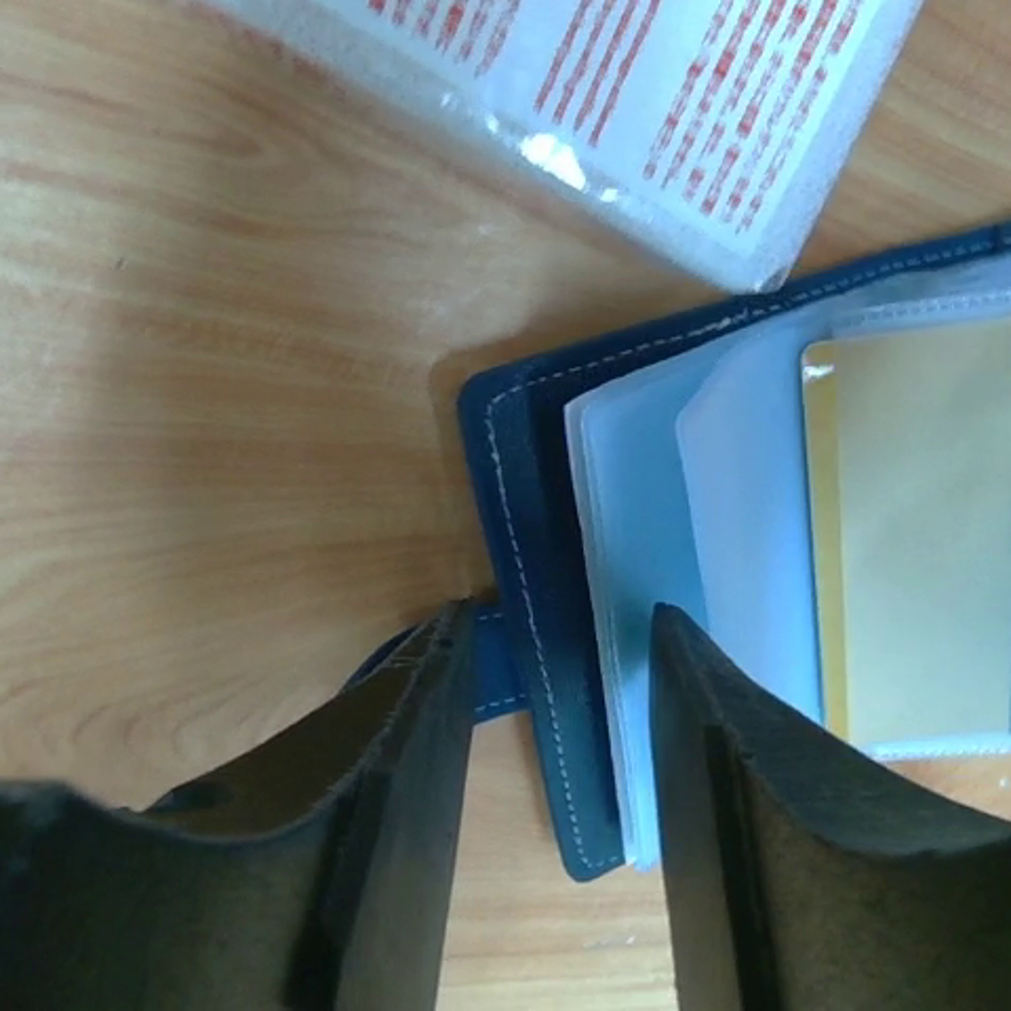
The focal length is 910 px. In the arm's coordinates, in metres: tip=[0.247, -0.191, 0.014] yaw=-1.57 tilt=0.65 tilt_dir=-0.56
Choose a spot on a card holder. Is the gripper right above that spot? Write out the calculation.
Card holder: at (540, 658)
Going straight down, the gripper lands at: (549, 612)
Offset right in the picture ≈ -0.002 m
Offset up in the picture ≈ -0.009 m
Picture right, in the arm's axes = (cos(yaw), sin(yaw)) = (cos(-1.57), sin(-1.57)) = (0.001, -1.000)
Picture up, in the arm's axes = (-sin(yaw), cos(yaw)) = (1.000, 0.001)
Move = offset right × picture right + offset up × picture up = -0.002 × (0.001, -1.000) + (-0.009) × (1.000, 0.001) = (-0.009, 0.002) m
Target = tip + move = (0.247, -0.191) + (-0.009, 0.002) = (0.238, -0.189) m
Length of the move = √((-0.009)² + 0.002²) = 0.009 m
Lined up (within 0.02 m)? 0.009 < 0.02, so yes
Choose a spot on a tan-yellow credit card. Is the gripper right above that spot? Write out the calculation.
Tan-yellow credit card: at (974, 420)
Going straight down, the gripper lands at: (549, 612)
Offset right in the picture ≈ 0.068 m
Offset up in the picture ≈ 0.032 m
Picture right, in the arm's axes = (cos(yaw), sin(yaw)) = (cos(-1.57), sin(-1.57)) = (0.001, -1.000)
Picture up, in the arm's axes = (-sin(yaw), cos(yaw)) = (1.000, 0.001)
Move = offset right × picture right + offset up × picture up = 0.068 × (0.001, -1.000) + 0.032 × (1.000, 0.001) = (0.032, -0.068) m
Target = tip + move = (0.247, -0.191) + (0.032, -0.068) = (0.279, -0.259) m
Length of the move = √(0.032² + (-0.068)²) = 0.075 m
Lined up (within 0.02 m)? 0.075 ≥ 0.02, so no
